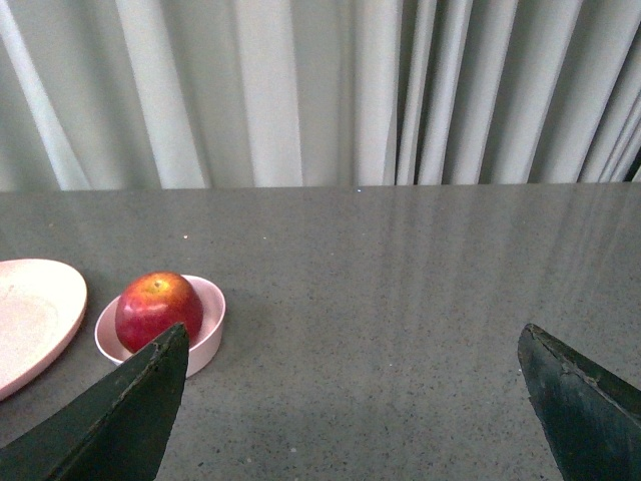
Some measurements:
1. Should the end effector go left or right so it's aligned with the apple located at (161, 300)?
left
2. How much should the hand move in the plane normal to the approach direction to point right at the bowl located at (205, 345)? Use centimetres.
11.5 centimetres left; 19.5 centimetres down
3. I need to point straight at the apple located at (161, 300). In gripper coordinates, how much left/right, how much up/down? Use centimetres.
15.1 centimetres left; 15.1 centimetres down
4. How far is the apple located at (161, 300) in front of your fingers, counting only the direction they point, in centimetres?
20.7 centimetres
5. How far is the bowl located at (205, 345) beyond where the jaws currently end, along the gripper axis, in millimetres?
197 millimetres
